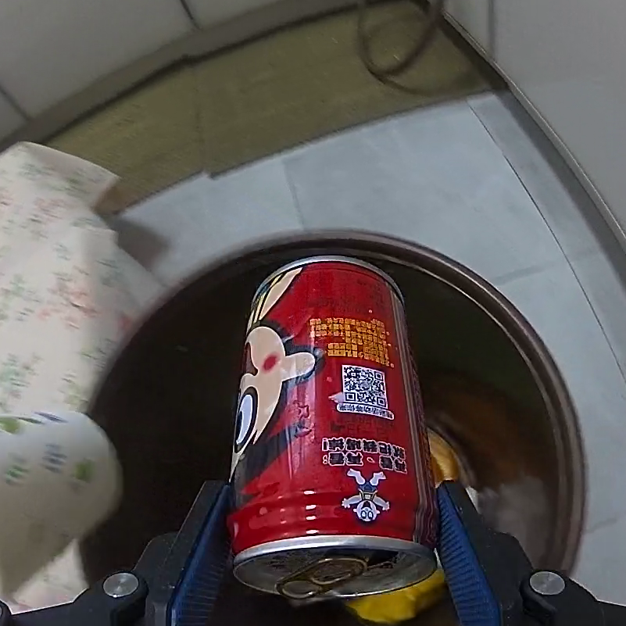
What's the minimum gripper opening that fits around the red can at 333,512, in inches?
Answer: 1.8 inches.
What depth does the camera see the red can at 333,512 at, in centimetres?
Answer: 9.5 centimetres.
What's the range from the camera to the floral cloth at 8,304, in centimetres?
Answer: 33.2 centimetres.
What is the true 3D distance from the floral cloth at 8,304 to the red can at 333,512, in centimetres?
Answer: 37.0 centimetres.
